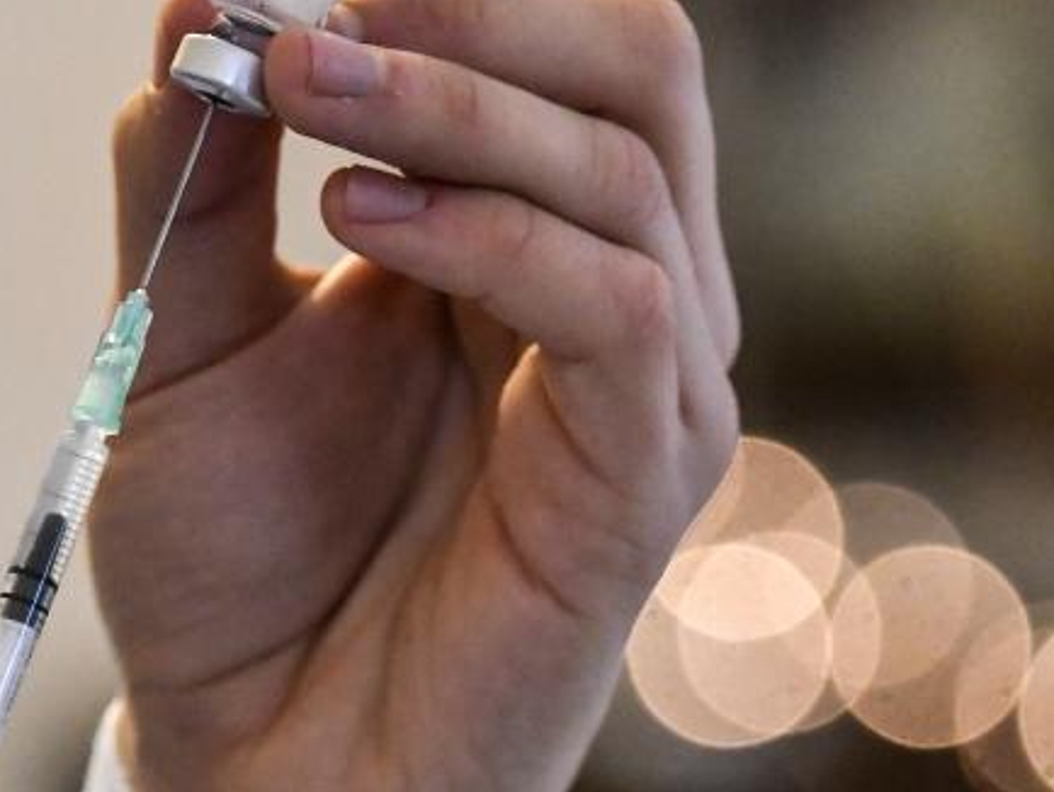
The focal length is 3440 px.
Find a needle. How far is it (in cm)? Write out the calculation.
Location: (178, 198)
Opposite edges: (142, 287), (212, 105)
Size in pixels = √((212 - 142)² + (287 - 105)²) = 195 px
Physical size ≈ 2.5 cm
Distance = focal length · physical size / size in pixels = 3440 · 2.5 / 195 = 44.1 cm
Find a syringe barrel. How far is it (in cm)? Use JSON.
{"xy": [1, 659], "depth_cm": 41.7}
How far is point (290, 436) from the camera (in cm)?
49.5
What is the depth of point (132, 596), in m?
0.498
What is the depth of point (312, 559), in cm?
50.4
